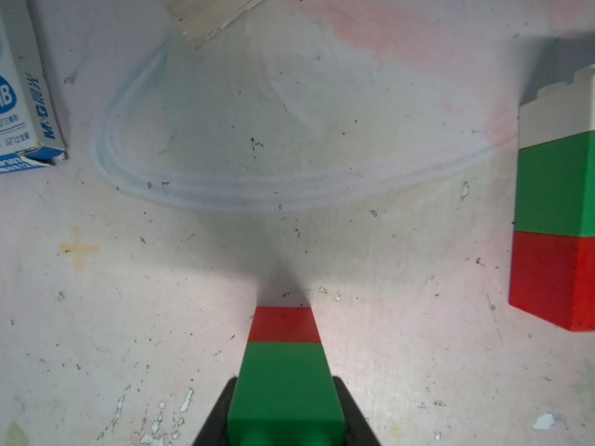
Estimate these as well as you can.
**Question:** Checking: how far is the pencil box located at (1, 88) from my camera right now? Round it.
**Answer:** The camera is 5 inches from the pencil box located at (1, 88).

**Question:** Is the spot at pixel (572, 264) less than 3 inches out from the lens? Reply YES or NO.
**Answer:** NO.

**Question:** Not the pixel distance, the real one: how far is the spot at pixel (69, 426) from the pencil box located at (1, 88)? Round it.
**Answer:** About 7 inches.

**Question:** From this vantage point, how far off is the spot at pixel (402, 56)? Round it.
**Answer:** Estimated at 5 inches.

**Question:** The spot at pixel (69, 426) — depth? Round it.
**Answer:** 6 inches, roughly.

